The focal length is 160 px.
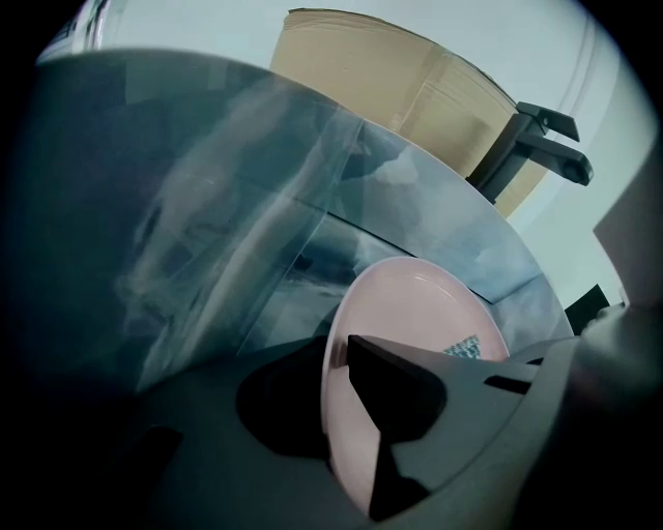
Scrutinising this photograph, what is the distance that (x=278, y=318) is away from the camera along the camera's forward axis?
0.110 m

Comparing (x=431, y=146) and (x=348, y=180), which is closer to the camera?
(x=348, y=180)

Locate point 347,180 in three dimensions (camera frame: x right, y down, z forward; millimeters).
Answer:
(18, -100, 178)

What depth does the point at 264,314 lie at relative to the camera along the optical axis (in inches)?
4.27

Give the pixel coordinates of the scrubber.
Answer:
(464, 349)

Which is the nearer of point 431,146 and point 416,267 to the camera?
point 416,267

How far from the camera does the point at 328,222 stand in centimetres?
21.0

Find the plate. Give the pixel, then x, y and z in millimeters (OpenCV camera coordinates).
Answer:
[415, 304], at (87, 45, 150)

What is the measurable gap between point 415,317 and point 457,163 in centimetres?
28.1

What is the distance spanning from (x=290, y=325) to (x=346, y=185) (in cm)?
16.8

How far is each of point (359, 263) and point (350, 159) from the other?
0.121 meters

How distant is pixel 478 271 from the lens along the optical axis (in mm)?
206

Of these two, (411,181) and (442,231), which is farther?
(442,231)

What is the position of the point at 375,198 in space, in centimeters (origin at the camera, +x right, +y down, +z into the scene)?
(5.3, -8.1, 18.4)

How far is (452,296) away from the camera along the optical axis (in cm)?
16.3

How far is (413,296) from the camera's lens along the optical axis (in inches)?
5.96

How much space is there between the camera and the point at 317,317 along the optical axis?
12.2 cm

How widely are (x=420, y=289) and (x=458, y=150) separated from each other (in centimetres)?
26.1

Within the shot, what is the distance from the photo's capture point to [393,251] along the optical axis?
221 mm
